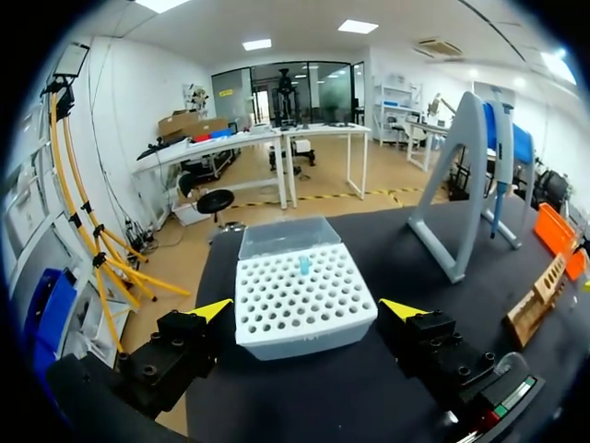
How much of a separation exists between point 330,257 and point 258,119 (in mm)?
5757

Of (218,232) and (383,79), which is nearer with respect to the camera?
(218,232)

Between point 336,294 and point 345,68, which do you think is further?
point 345,68

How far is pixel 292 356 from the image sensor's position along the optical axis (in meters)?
0.184

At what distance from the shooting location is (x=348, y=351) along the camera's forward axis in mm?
186

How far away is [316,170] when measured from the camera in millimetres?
2723

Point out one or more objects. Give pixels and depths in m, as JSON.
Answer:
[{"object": "tip box", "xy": [304, 305], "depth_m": 0.168}]

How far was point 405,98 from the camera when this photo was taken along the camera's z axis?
345.7cm

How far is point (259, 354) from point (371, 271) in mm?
195

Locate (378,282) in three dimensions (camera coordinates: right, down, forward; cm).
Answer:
(10.5, 7.4, 26.0)

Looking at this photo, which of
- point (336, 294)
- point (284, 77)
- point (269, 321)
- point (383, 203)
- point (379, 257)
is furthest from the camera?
point (284, 77)

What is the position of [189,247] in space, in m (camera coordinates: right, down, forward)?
(-1.024, 0.147, 1.523)

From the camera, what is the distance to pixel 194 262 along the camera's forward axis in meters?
1.378

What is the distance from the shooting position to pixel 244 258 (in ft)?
0.736

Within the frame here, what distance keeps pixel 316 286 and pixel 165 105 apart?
3557 millimetres

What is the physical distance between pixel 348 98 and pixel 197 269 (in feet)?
18.869

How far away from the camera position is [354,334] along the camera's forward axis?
0.172 metres

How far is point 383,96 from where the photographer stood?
11.333ft
